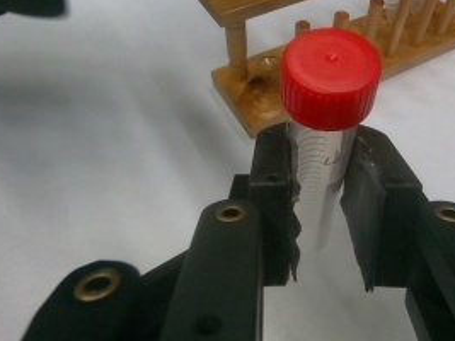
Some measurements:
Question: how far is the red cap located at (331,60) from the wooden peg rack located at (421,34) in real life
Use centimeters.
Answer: 27.7 cm

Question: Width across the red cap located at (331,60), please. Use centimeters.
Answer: 1.6 cm

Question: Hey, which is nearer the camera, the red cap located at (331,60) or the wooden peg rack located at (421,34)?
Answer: the red cap

